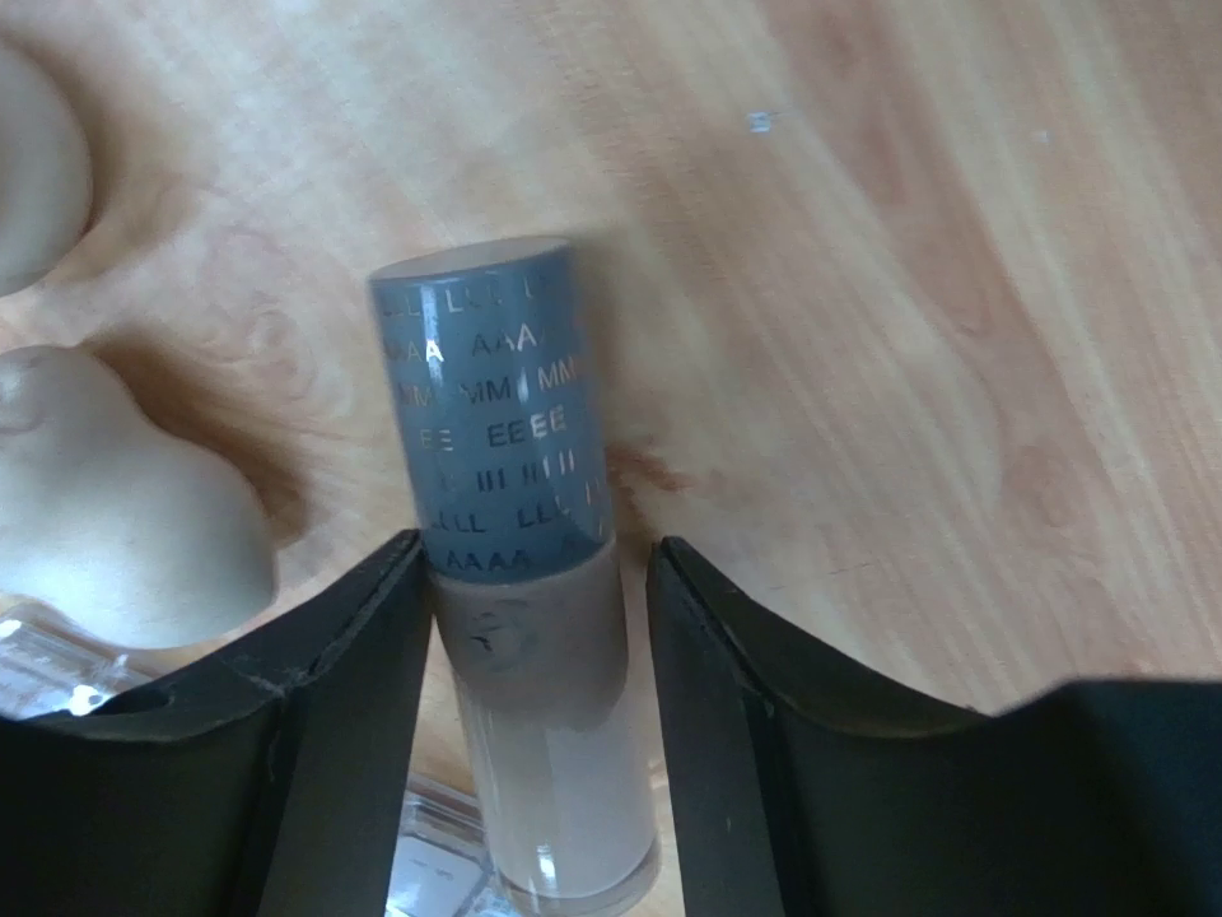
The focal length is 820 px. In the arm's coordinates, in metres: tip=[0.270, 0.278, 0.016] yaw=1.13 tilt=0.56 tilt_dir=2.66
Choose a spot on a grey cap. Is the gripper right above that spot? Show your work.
Grey cap: at (486, 354)
Going straight down, the gripper lands at: (531, 550)
Gap right in the image ≈ -0.006 m
Gap up in the image ≈ 0.041 m
Image right, in the arm's axes = (cos(yaw), sin(yaw)) = (cos(1.13), sin(1.13)) = (0.427, 0.904)
Image up, in the arm's axes = (-sin(yaw), cos(yaw)) = (-0.904, 0.427)
Move = gap right × image right + gap up × image up = -0.006 × (0.427, 0.904) + 0.041 × (-0.904, 0.427) = (-0.040, 0.012) m
Target = tip + move = (0.270, 0.278) + (-0.040, 0.012) = (0.230, 0.290) m
Distance to move = √((-0.040)² + 0.012²) = 0.042 m
Lined up (within 0.02 m)? 0.042 ≥ 0.02, so no
